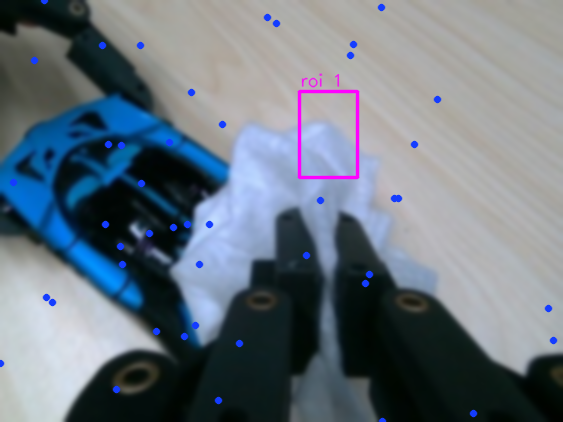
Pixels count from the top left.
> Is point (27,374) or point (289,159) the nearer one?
The nearer one is point (289,159).
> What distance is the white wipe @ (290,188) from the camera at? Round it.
I'd estimate 4 in.
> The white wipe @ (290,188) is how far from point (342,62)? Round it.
Somewhere around 5 in.
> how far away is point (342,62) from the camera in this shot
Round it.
That's 8 in.
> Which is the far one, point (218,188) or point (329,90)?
Point (329,90) is farther.
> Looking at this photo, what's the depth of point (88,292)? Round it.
I'd say 6 in.
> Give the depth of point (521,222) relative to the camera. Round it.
Point (521,222) sits about 6 in away.
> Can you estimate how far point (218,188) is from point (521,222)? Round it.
The distance is about 5 in.
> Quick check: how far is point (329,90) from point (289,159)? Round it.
That's roughly 4 in.
